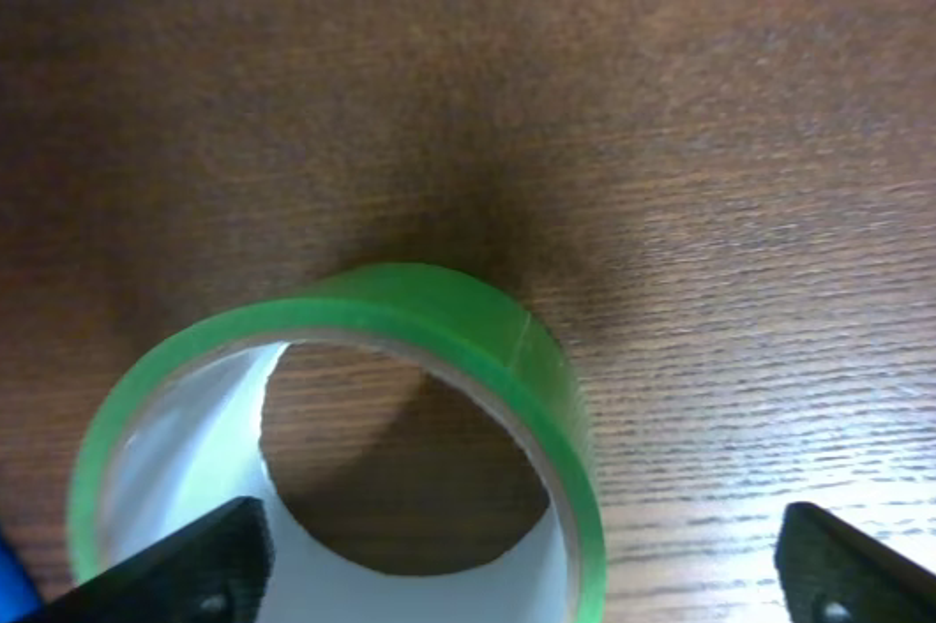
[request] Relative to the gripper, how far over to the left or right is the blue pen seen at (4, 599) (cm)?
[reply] left: 13.7 centimeters
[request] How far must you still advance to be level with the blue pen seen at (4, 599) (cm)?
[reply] around 3.2 centimeters
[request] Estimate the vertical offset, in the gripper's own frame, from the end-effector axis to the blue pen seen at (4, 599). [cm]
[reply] down: 5.8 centimeters
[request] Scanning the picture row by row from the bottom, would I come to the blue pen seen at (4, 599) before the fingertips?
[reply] yes
